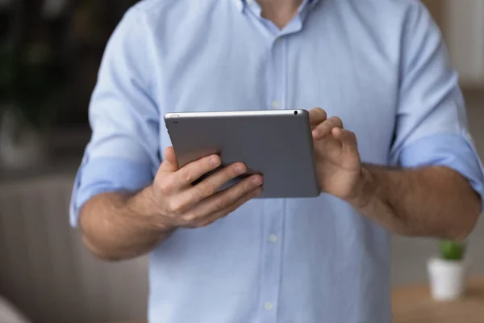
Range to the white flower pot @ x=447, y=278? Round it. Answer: It's about 267 cm away.
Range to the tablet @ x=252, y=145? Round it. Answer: It's about 169 cm away.
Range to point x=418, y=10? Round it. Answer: It's about 208 cm away.
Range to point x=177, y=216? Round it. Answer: It's about 176 cm away.
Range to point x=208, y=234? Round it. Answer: It's about 201 cm away.
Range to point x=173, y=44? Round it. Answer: It's about 204 cm away.
